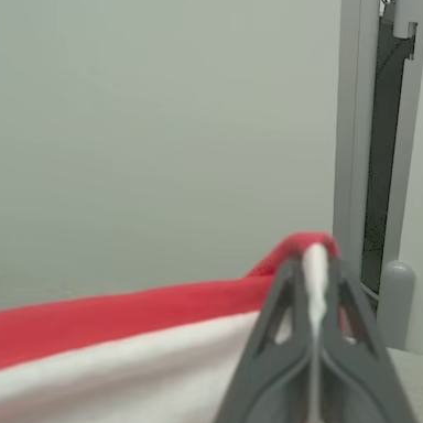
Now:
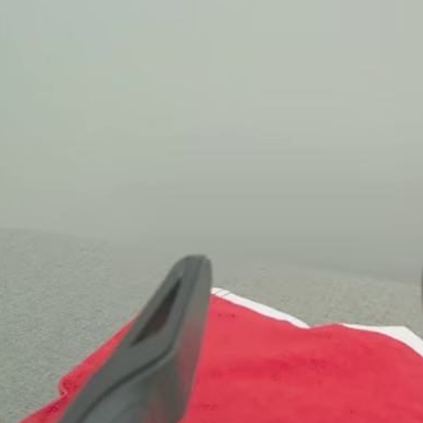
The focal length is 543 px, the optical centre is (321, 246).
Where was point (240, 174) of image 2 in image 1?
[94, 157]
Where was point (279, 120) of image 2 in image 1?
[135, 97]
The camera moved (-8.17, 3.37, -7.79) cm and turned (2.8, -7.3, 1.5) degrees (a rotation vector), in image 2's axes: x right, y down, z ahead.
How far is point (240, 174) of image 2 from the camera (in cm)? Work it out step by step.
Match in image 1: (94, 157)
Lens distortion: small
With the camera's turn undone = (94, 157) rotated by (-2.8, 7.3, -1.5) degrees = (171, 192)
Parallax in x = 171 - 240 = -69 px
Pixels from centre = 171 - 321 = -150 px
Depth = (focal length · move right - pixels from centre · move ahead) / parallax = (543 · (-8.17) - (-150) · (-7.79)) / (-69) = (-4436.31 - 1168.5) / (-69) = -5604.81 / (-69) = 81.2 cm
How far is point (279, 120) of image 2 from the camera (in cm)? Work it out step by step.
Match in image 1: (135, 97)
Lens distortion: small
With the camera's turn undone = (135, 97) rotated by (-2.8, 7.3, -1.5) degrees = (208, 134)
Parallax in x = 208 - 279 = -71 px
Pixels from centre = 208 - 321 = -113 px
Depth = (focal length · move right - pixels from centre · move ahead) / parallax = (543 · (-8.17) - (-113) · (-7.79)) / (-71) = (-4436.31 - 880.27) / (-71) = -5316.58 / (-71) = 74.9 cm
